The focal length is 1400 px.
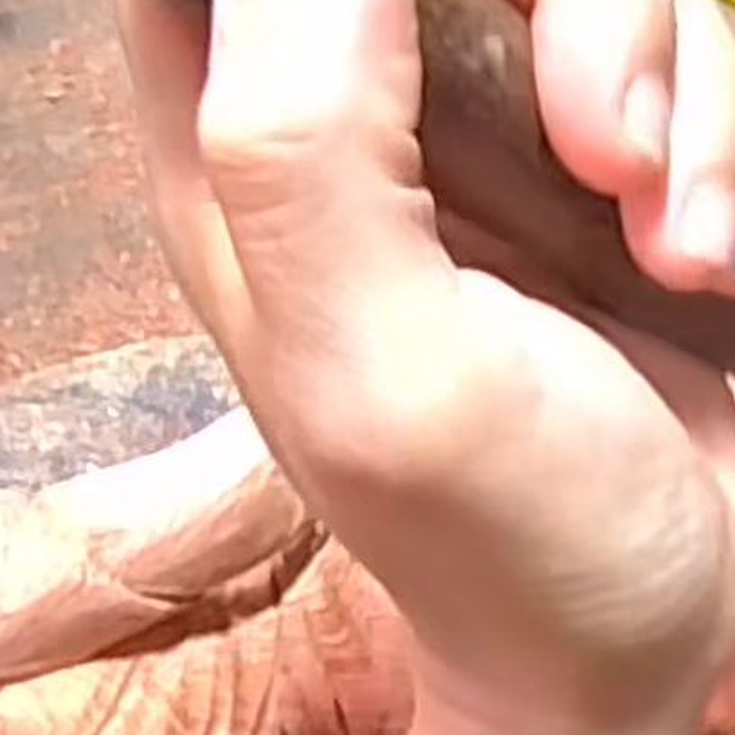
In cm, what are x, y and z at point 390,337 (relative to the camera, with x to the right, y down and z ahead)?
(0.2, -0.3, 13.0)

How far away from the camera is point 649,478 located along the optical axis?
0.149 m

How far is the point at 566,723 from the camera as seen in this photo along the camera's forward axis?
0.162 m

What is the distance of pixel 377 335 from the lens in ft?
0.426

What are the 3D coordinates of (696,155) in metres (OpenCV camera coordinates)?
(0.036, -0.023, 0.162)

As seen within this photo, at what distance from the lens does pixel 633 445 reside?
0.487 ft

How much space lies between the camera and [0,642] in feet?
0.886

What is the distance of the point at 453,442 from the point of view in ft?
0.436

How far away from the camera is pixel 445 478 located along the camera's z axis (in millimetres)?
134

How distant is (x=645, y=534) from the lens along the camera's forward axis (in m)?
0.148

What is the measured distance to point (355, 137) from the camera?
127mm

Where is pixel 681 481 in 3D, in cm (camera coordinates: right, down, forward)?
(3.4, 1.2, 15.5)
